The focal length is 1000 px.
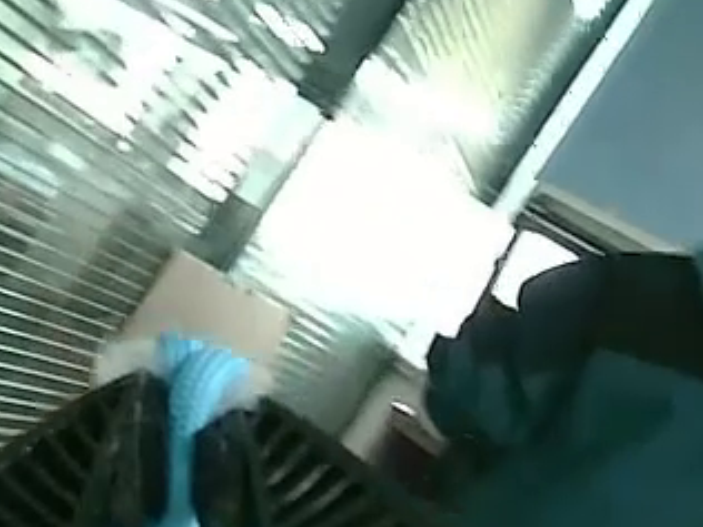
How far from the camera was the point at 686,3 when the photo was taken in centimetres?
203.5

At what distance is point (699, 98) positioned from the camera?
2.029 m

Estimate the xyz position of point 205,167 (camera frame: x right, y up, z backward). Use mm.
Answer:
(-194, 128, -1327)

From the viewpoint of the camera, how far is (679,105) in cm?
204.1

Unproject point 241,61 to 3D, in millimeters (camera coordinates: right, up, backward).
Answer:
(-141, 261, -1279)

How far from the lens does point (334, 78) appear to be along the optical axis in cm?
145.3

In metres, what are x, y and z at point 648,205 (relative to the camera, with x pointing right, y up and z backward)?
(0.582, 0.115, -2.068)

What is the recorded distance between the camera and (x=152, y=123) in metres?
1.206

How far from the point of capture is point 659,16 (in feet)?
6.726

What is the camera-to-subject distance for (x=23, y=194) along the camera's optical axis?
3.647ft

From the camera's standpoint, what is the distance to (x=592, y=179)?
2096mm

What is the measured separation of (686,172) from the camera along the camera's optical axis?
2.040 m
